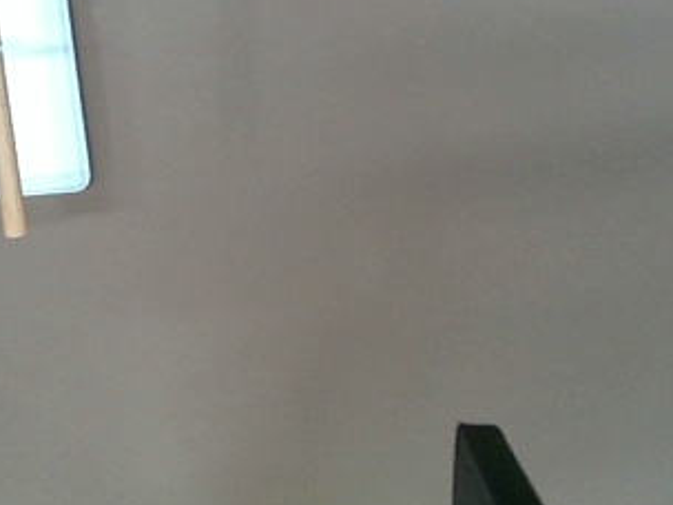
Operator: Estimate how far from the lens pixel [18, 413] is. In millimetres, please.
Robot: Pixel [18, 413] sits about 685 millimetres away.
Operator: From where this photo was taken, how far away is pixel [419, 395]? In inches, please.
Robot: Approximately 28.0 inches.
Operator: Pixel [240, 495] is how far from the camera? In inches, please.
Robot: 28.6 inches or so.
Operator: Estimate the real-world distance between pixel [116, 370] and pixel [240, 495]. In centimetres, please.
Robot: It's about 14.8 centimetres.
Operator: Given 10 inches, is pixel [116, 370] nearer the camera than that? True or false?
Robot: false
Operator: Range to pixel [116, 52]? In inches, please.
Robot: Close to 23.5 inches.
